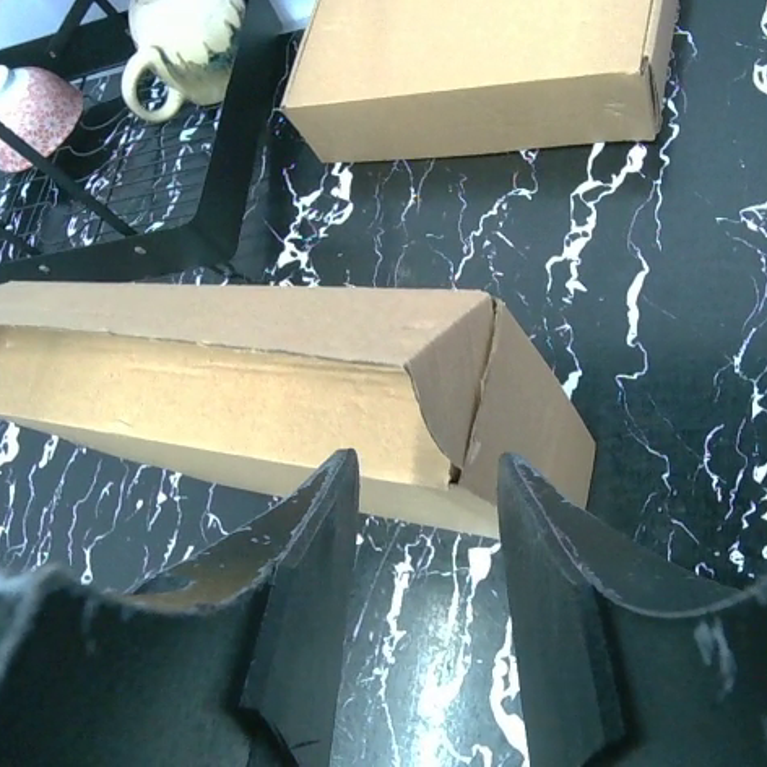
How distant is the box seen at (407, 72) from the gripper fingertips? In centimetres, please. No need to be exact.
Close to 36 centimetres.
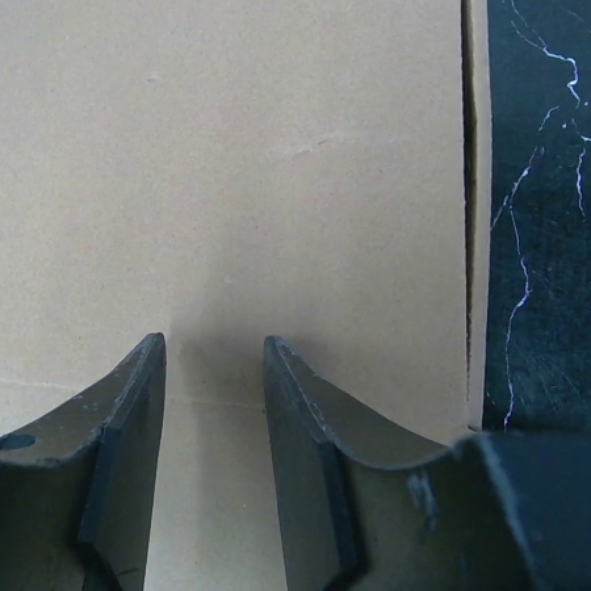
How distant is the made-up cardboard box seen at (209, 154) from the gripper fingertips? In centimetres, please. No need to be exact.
Close to 7 centimetres.
